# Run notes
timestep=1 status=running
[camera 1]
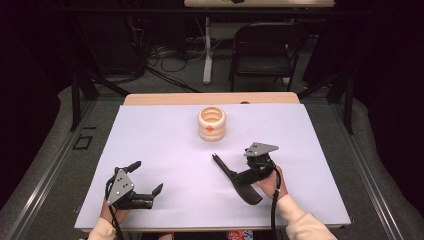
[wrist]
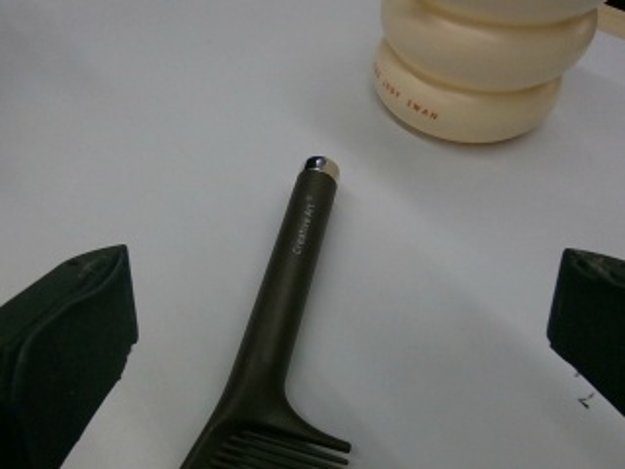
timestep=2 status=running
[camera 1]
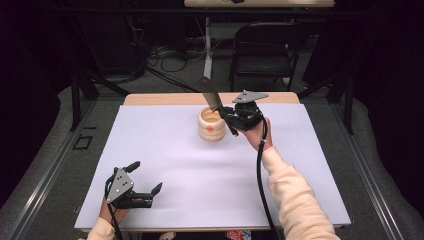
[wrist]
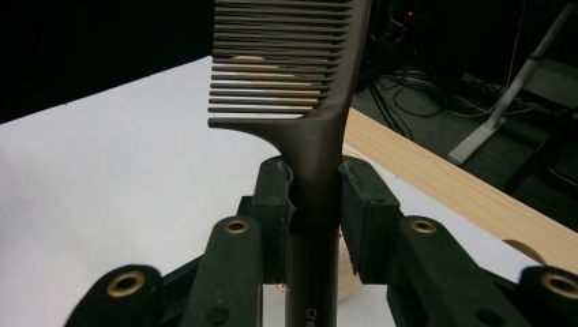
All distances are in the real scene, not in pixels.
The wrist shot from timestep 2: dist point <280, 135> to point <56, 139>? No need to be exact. 41 centimetres.
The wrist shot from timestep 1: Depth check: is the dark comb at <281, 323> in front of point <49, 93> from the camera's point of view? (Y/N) Y.
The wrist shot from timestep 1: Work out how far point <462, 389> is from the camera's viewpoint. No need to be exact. 15 centimetres.
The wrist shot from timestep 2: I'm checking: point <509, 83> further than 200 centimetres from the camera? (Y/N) N.
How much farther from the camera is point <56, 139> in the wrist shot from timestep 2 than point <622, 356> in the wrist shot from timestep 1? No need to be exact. 30 centimetres.
